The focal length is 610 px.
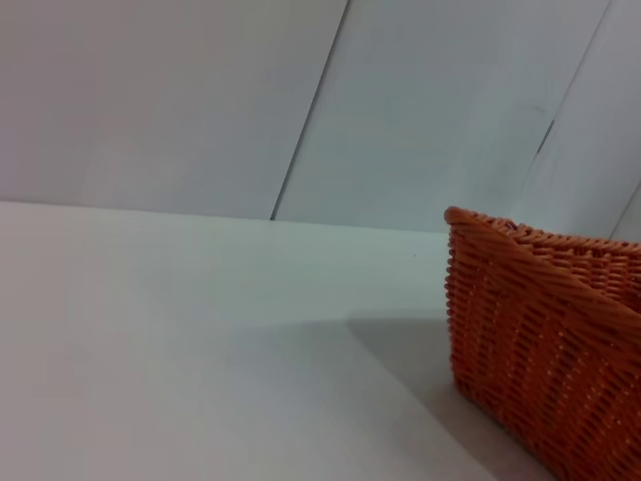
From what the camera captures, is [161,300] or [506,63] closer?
[161,300]

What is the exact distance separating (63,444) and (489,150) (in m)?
0.58

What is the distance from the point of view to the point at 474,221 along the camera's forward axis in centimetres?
33.3

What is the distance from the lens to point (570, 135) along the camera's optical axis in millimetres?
786

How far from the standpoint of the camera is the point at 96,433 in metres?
0.26

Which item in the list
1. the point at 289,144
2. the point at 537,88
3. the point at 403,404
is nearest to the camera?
the point at 403,404

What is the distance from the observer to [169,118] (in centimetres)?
46.3

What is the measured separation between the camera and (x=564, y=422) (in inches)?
12.52

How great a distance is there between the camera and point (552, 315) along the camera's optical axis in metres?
0.31

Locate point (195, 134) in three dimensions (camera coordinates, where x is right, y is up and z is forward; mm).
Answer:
(-93, 86, 483)

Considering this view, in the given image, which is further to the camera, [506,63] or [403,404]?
[506,63]

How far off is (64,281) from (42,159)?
10.7 cm

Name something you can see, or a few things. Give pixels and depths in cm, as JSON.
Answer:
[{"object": "orange basket", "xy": [546, 342], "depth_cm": 31.5}]

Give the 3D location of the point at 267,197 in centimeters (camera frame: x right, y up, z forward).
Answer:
(-4.2, 4.1, 55.7)

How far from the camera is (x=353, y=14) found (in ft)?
1.67

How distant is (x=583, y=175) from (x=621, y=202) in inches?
6.09

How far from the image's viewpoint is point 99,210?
1.540ft

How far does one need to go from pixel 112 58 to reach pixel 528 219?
60.4 cm
